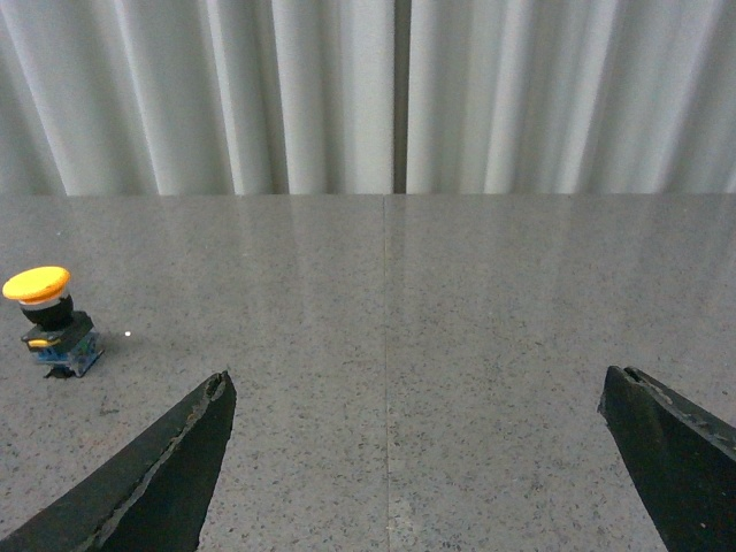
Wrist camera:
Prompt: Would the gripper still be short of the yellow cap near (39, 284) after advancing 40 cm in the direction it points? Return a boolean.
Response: False

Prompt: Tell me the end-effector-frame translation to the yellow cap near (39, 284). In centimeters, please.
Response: 23.6 to the left, 8.9 down and 19.3 forward

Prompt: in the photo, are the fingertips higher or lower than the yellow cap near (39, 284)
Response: Lower

